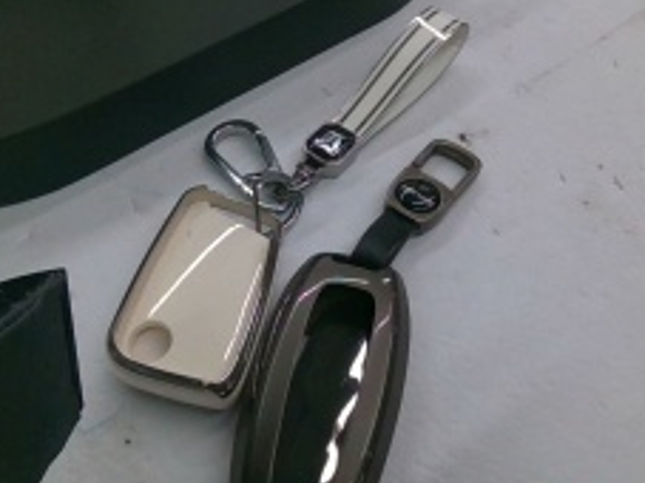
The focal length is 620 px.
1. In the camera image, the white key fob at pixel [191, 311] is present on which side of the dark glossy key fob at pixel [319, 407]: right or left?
left
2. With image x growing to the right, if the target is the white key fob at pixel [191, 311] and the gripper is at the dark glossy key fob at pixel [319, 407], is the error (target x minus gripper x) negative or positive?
negative
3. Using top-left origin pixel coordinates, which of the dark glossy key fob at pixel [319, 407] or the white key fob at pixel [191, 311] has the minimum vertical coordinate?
the white key fob
